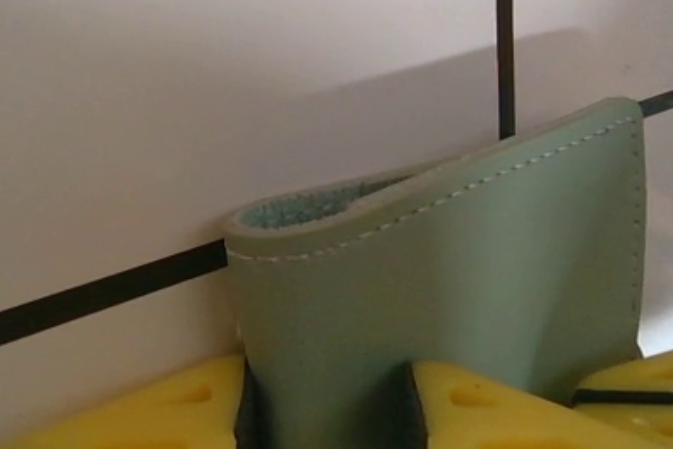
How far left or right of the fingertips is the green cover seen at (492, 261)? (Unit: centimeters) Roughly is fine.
Should be 2 cm right.
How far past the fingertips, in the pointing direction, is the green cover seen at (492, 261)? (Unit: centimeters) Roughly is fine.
Still 1 cm.
